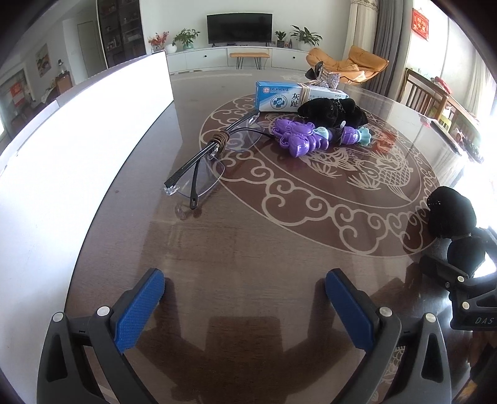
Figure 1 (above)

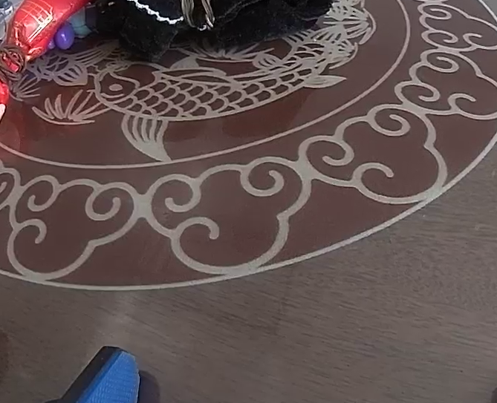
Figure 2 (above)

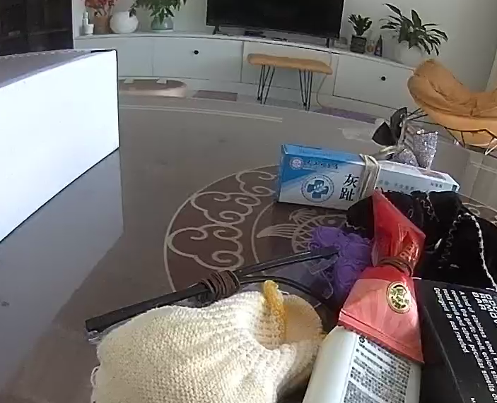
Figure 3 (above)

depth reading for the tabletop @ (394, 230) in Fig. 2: 5.3 inches
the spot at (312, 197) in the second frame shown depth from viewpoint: 5.8 inches
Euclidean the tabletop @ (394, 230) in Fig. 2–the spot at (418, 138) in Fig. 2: 1.7 inches
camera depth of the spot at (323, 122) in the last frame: 22.1 inches
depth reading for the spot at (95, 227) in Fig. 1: 5.2 inches
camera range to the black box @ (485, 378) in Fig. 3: 5.7 inches
